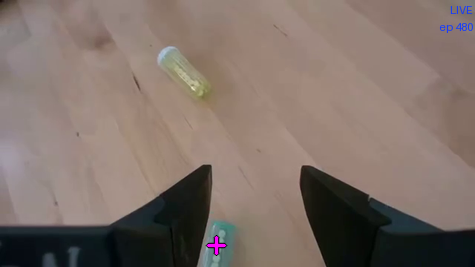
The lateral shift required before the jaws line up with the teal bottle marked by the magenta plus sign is 30 mm to the left.
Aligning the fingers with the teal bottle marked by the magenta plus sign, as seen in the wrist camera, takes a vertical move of 99 mm down.
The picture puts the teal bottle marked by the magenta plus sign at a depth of 197 mm.
